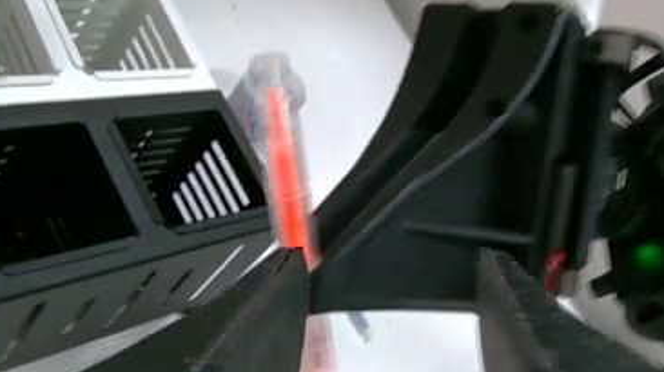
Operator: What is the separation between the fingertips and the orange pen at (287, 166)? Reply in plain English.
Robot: Distance from the claw tips to the orange pen at (287, 166) is estimated at 37 mm.
